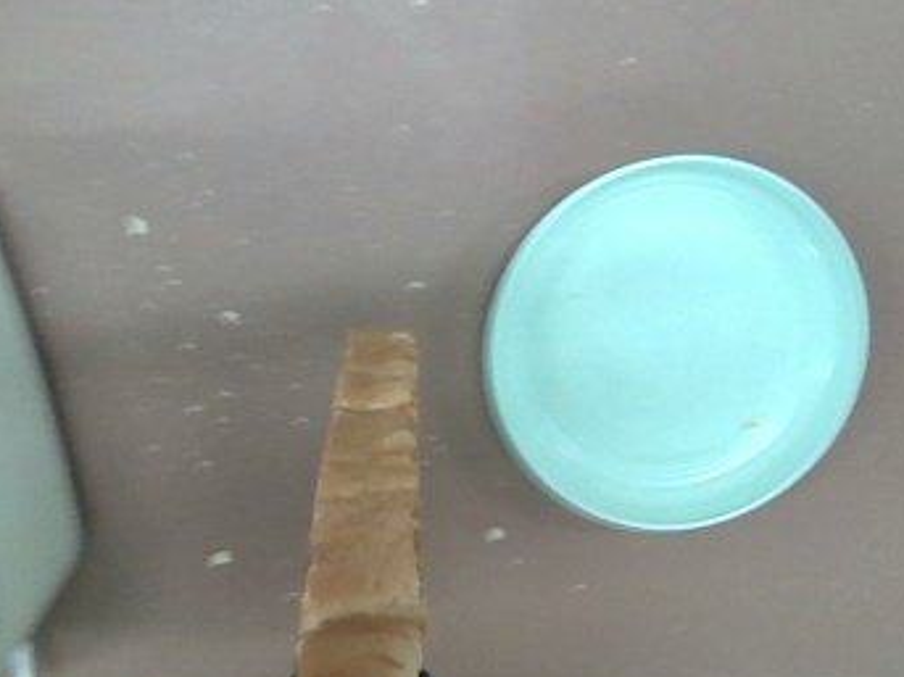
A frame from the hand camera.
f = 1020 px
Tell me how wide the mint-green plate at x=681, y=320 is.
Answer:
Measured across, the mint-green plate at x=681, y=320 comes to 20.2cm.
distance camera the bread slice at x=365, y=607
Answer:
The camera is separated from the bread slice at x=365, y=607 by 14.0cm.
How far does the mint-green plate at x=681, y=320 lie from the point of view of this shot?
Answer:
Seen from the camera, the mint-green plate at x=681, y=320 lies at a depth of 54.0cm.
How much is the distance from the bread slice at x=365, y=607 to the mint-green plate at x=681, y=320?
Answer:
The vector from the bread slice at x=365, y=607 to the mint-green plate at x=681, y=320 has a length of 42.8cm.
